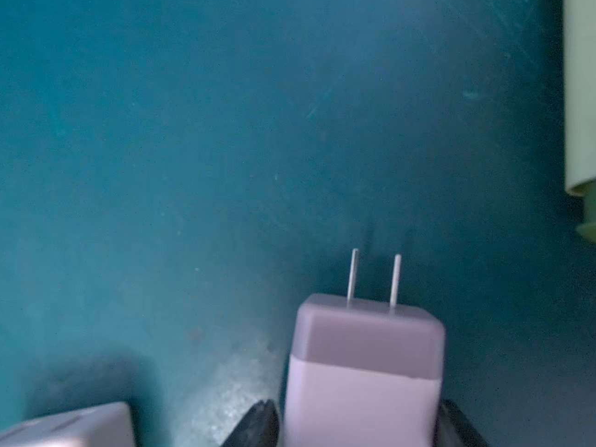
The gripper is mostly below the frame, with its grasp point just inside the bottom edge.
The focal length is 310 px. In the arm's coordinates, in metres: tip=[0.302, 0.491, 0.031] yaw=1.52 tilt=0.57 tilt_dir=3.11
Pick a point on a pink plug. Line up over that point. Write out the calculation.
Pink plug: pixel (362, 442)
Going straight down, the gripper lands at: (359, 435)
Error right in the image: about 0.001 m
Error up in the image: about 0.004 m
Image right, in the arm's axes = (cos(yaw), sin(yaw)) = (cos(1.52), sin(1.52)) = (0.051, 0.999)
Image up, in the arm's axes = (-sin(yaw), cos(yaw)) = (-0.999, 0.051)
Move = error right * image right + error up * image up = 0.001 * (0.051, 0.999) + 0.004 * (-0.999, 0.051) = (-0.004, 0.001) m
Goal = tip + move = (0.302, 0.491) + (-0.004, 0.001) = (0.298, 0.492) m
Distance to move = sqrt((-0.004)^2 + 0.001^2) = 0.004 m
Lined up before the move (within 0.02 m)? 0.004 < 0.02, so yes
